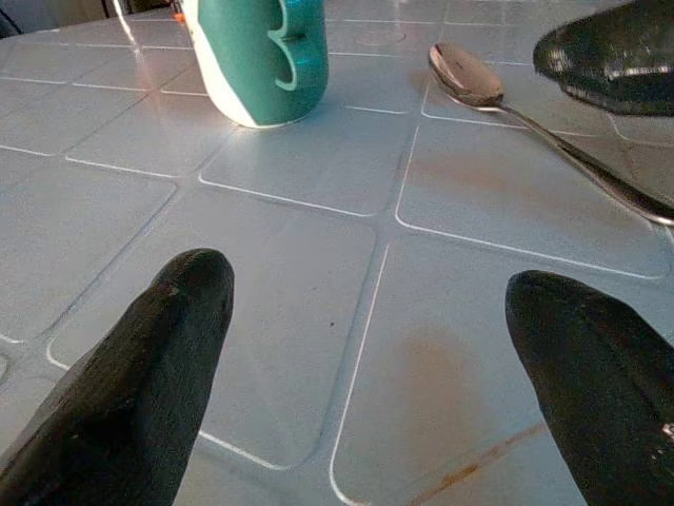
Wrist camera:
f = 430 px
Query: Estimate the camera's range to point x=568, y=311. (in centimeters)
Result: It's roughly 7.7 centimeters from the lens.
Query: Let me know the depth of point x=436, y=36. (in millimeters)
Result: Somewhere near 380 millimeters.
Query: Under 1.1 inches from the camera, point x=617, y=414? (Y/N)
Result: N
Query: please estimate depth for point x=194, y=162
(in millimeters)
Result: Roughly 238 millimeters from the viewpoint.
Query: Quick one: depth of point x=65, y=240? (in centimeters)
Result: Looks like 19.3 centimeters.
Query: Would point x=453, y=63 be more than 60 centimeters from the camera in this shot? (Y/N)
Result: N
